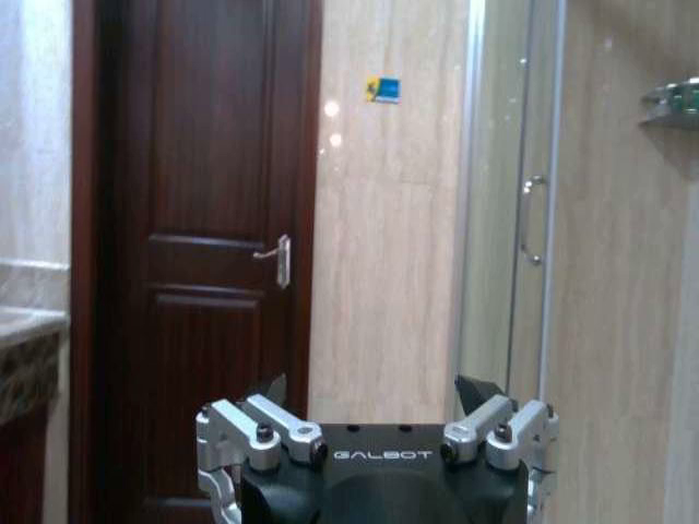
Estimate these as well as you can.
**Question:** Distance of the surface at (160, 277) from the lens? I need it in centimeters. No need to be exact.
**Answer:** About 134 cm from the camera.

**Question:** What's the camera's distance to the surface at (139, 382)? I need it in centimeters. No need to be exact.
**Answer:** About 134 cm.

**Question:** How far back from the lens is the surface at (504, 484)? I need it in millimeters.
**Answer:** It's roughly 120 mm from the lens.

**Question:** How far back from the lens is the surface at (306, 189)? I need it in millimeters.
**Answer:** Close to 1252 mm.

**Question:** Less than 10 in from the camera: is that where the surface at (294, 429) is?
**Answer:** Yes.

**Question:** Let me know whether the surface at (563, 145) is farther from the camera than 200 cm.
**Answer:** No.

